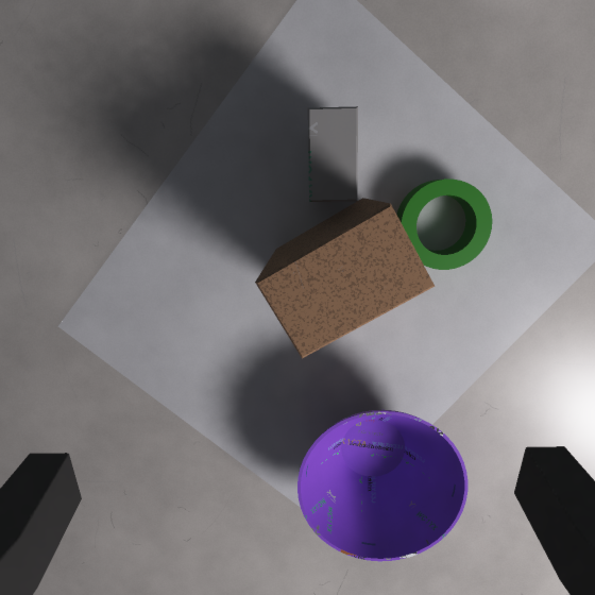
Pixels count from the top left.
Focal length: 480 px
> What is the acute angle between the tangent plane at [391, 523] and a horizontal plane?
approx. 60 deg
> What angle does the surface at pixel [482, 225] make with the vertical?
approx. 90 deg
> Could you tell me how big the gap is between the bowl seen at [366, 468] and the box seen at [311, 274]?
approx. 5.8 centimetres
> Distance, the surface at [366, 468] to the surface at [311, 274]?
approx. 17.8 centimetres
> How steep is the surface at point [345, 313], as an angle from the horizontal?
approx. 0 deg
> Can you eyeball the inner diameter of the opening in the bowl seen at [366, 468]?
approx. 9.0 centimetres
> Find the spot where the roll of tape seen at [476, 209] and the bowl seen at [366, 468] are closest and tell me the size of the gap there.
approx. 8.0 centimetres
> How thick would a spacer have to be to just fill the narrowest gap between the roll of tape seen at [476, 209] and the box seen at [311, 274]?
approx. 0.6 centimetres
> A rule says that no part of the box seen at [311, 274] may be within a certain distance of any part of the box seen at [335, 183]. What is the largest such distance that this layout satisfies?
approx. 0.4 centimetres
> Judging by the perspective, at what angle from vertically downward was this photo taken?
approx. 13 deg
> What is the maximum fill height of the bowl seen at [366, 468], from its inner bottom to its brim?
approx. 4.2 centimetres
